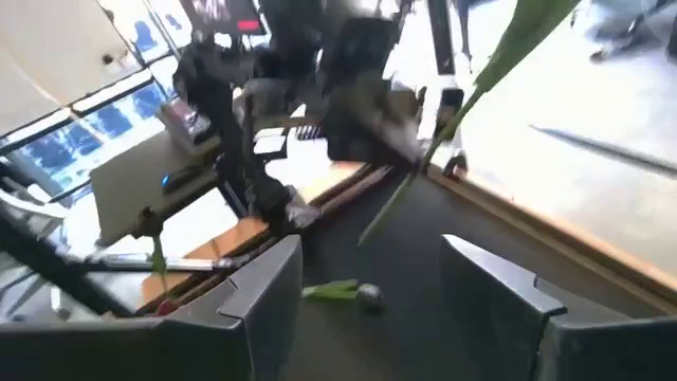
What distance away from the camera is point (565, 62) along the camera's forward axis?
2763 mm

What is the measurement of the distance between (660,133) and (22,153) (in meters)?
4.35

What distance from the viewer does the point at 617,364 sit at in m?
0.05

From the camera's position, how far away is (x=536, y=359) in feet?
0.20

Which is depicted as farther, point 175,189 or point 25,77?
point 25,77

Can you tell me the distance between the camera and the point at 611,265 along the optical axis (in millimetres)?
529

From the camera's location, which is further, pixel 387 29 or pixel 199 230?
pixel 199 230

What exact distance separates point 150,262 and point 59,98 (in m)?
2.79

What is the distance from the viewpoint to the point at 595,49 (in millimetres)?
2767

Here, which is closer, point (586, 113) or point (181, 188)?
point (181, 188)

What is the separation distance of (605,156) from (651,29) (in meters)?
1.61

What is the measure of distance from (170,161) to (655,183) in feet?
7.09

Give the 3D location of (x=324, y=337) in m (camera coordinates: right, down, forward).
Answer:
(-0.036, 0.254, 0.596)

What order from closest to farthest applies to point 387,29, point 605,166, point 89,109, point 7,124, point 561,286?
1. point 387,29
2. point 561,286
3. point 605,166
4. point 7,124
5. point 89,109

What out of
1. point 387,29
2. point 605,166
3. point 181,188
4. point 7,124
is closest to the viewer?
point 387,29

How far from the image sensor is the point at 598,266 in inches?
21.35

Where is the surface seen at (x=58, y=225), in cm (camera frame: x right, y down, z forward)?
(-188.5, 23.2, 223.5)

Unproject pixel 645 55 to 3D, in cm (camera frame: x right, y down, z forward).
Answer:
(220.4, -99.1, 249.9)

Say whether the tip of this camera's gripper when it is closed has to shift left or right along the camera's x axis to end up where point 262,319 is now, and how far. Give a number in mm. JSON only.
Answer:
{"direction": "left", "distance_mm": 26}

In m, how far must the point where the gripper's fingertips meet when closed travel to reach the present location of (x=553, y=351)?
0.06

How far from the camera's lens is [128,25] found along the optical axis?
282.0cm

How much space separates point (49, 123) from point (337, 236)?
305.5 centimetres

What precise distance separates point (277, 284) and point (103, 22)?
132.50 inches

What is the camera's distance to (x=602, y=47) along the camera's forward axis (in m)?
2.76

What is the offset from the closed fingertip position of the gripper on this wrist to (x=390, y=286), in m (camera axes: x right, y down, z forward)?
(0.073, 0.157, 0.522)

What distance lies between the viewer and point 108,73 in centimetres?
272.3

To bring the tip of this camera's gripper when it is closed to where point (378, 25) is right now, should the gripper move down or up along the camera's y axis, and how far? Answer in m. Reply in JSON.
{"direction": "up", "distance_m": 0.141}
